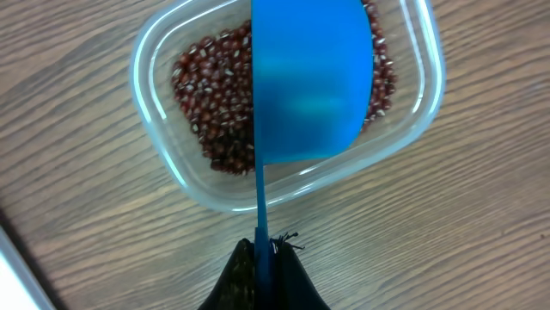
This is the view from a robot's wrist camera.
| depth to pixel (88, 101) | 202 mm. |
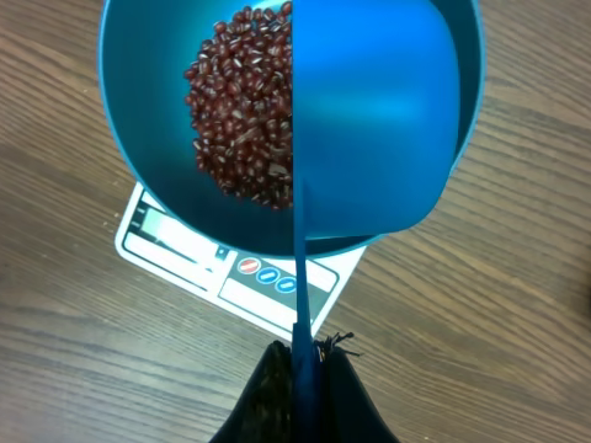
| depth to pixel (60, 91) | 280 mm. |
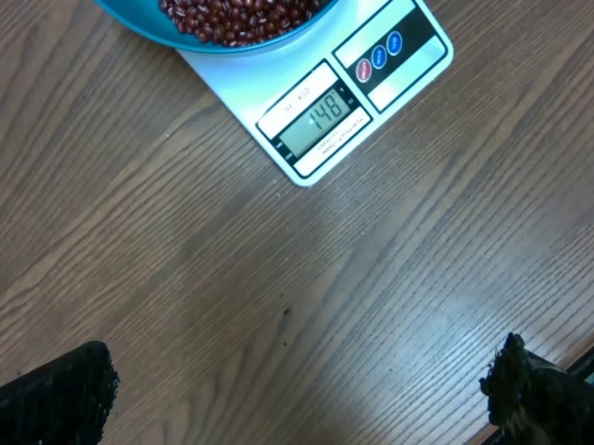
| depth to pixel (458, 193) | 313 mm. |
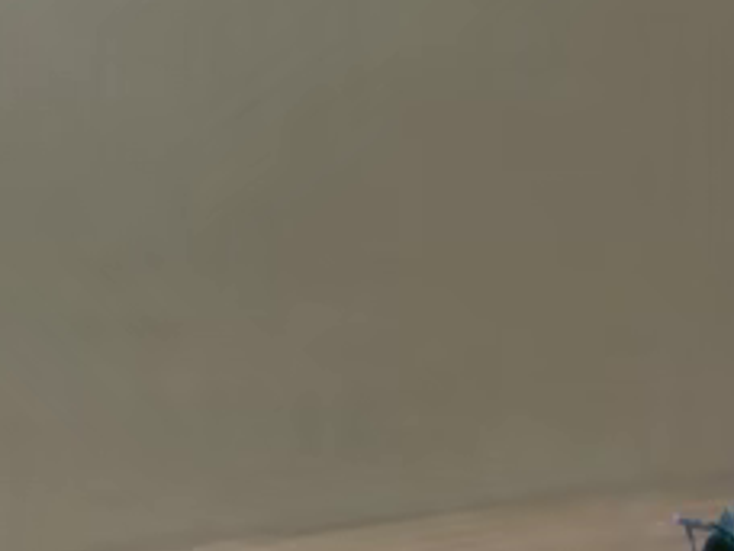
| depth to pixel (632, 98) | 551 mm. |
